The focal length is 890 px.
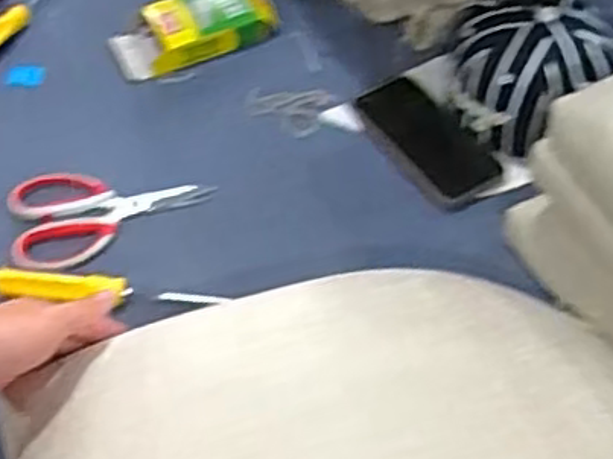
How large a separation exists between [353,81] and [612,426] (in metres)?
0.438

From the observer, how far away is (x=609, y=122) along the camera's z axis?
25.91 inches

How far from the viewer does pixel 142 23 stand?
96.8cm

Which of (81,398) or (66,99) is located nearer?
(81,398)

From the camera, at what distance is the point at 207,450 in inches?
24.63

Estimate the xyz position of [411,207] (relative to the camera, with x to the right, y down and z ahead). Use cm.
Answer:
(10.0, -2.2, 85.9)

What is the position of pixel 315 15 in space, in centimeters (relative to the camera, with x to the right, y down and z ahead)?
(1.0, -23.6, 97.5)

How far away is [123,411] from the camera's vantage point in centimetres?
64.0

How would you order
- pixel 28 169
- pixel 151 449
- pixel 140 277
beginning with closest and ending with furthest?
pixel 151 449 → pixel 140 277 → pixel 28 169

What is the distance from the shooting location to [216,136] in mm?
887

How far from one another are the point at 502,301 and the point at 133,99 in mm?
451

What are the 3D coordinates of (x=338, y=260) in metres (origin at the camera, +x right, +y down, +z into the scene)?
(0.029, 0.028, 0.832)

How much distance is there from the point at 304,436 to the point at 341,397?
39 mm

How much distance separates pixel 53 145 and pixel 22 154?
3.4cm

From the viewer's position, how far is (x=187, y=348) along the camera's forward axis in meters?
0.674

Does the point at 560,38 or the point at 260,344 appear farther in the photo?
the point at 560,38

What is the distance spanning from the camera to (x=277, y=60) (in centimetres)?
94.3

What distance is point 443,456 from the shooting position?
622 millimetres

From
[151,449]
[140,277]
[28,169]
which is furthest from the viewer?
[28,169]

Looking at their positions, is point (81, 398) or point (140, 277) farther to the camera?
point (140, 277)

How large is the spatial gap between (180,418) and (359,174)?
1.105 feet

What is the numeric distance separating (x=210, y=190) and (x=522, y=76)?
30.9 centimetres

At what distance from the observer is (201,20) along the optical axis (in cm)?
96.0
